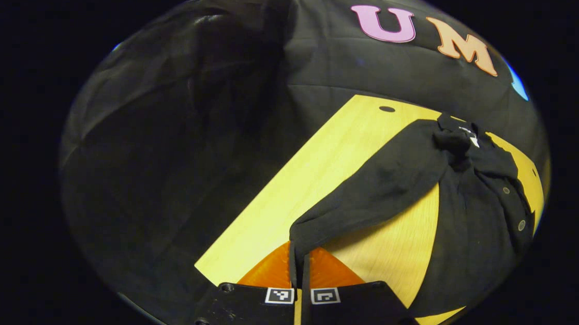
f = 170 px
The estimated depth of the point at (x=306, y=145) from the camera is 0.292 m.
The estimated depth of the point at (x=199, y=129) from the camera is 0.395 m.
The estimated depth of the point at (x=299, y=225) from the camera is 0.148 m.
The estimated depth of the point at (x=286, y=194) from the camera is 0.207 m.
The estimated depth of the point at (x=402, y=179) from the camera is 0.180 m.
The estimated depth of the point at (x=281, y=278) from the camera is 0.074 m.
